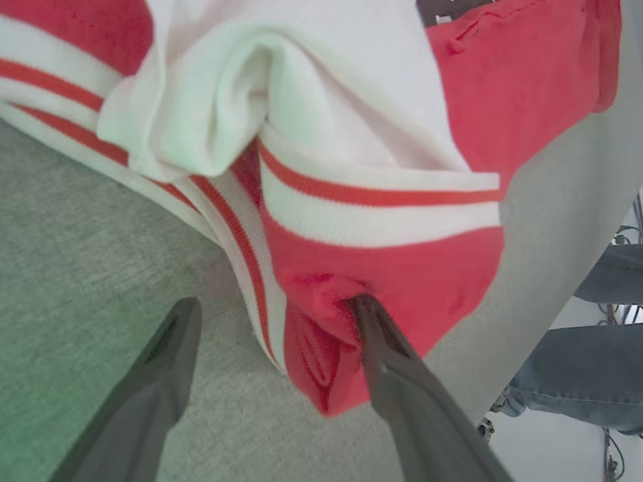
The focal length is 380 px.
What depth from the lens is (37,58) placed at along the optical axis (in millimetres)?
88

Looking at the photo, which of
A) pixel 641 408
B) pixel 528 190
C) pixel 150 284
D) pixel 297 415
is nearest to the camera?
pixel 150 284

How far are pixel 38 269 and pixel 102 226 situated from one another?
0.81 inches

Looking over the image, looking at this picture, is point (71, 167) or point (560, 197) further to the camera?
point (560, 197)

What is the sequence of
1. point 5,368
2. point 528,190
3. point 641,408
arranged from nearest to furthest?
1. point 5,368
2. point 528,190
3. point 641,408

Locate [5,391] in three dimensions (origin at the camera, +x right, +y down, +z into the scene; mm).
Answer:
(-83, 39, 88)

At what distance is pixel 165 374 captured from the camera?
7.4 centimetres

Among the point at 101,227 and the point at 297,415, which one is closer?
the point at 101,227

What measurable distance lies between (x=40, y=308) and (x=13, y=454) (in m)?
0.040

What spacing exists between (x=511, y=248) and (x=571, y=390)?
544 mm

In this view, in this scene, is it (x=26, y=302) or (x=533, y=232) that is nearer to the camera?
(x=26, y=302)

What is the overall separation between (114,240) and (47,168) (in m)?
0.026

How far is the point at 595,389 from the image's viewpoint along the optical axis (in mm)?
644

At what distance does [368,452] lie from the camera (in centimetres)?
18.5

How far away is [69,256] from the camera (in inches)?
3.94

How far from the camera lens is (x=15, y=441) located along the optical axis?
0.089 m

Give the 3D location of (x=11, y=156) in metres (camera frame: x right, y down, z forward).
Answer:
(-0.081, -0.023, 0.093)

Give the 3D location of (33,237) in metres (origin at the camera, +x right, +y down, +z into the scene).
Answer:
(-0.077, -0.001, 0.095)

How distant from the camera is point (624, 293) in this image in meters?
0.978

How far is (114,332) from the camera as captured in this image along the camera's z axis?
107mm

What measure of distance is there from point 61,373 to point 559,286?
39.6cm

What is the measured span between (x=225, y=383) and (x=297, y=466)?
56 millimetres

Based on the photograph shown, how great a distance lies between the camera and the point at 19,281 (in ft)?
0.302
